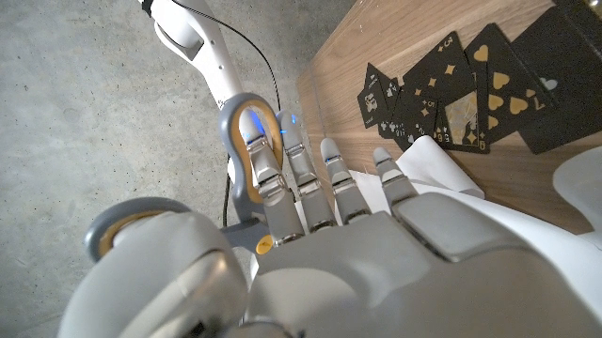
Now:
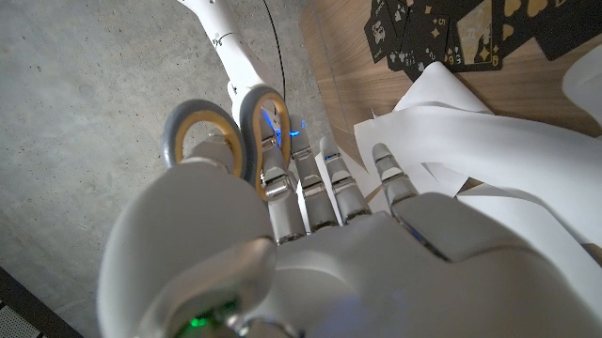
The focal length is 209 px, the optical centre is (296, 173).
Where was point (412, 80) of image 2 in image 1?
[402, 149]
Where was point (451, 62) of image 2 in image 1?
[439, 139]
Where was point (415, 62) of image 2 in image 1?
[405, 134]
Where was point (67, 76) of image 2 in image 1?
[54, 98]
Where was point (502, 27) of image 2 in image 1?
[487, 118]
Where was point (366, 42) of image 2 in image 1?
[358, 109]
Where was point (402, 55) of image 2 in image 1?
[392, 126]
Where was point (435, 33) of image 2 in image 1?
[425, 112]
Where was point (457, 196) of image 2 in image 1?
hidden
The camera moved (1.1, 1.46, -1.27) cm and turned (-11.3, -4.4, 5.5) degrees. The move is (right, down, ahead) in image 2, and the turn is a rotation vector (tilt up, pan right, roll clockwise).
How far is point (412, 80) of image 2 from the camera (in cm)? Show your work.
Same point in image 1: (402, 149)
Lens distortion: small, but non-square pixels can throw off triangulation
Estimated depth ≈ 33.3 cm
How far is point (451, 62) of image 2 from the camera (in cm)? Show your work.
Same point in image 1: (439, 139)
Lens distortion: small, but non-square pixels can throw off triangulation
Estimated depth ≈ 25.7 cm
